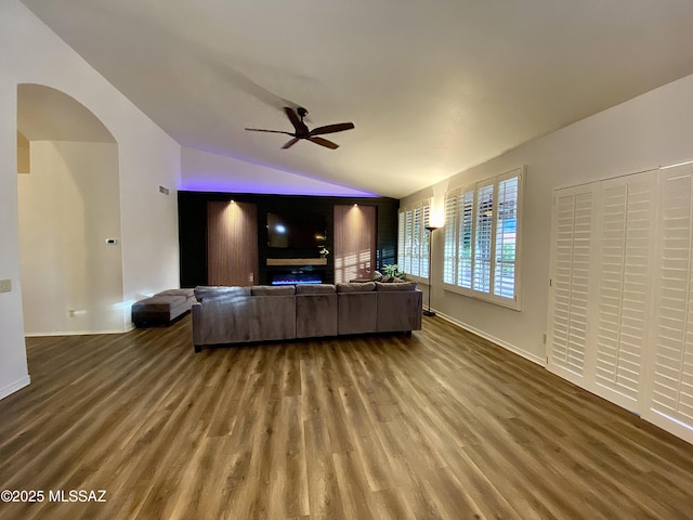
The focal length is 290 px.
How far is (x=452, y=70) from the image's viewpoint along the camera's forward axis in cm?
254

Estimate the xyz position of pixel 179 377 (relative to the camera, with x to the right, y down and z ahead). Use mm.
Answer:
(-1770, 1243, 3109)

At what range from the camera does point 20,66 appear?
2805 millimetres

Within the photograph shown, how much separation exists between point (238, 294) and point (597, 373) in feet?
13.4

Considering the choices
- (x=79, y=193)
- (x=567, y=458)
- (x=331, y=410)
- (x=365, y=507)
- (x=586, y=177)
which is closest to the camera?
(x=365, y=507)

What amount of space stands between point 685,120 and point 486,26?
1711 millimetres

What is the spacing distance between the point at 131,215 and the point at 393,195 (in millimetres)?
5826

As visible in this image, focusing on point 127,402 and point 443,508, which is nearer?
point 443,508

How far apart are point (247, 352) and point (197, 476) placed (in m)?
2.14

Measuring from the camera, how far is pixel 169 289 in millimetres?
6387

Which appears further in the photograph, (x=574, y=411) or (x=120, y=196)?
(x=120, y=196)

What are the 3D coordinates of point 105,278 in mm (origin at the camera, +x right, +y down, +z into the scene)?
(-3680, 289, 4488)

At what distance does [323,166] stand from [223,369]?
15.3 ft

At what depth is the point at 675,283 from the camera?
2.25 m

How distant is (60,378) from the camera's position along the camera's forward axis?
303cm

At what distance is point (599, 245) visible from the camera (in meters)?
2.79

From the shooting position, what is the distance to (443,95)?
2.94 meters

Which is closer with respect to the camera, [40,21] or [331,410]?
[331,410]

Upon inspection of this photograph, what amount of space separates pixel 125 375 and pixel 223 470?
6.87 ft

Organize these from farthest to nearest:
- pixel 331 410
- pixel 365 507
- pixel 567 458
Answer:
pixel 331 410 → pixel 567 458 → pixel 365 507

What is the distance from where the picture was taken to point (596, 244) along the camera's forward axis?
9.25 feet

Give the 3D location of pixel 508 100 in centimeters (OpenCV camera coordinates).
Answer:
(154, -152, 280)

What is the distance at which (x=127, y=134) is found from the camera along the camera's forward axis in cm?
476
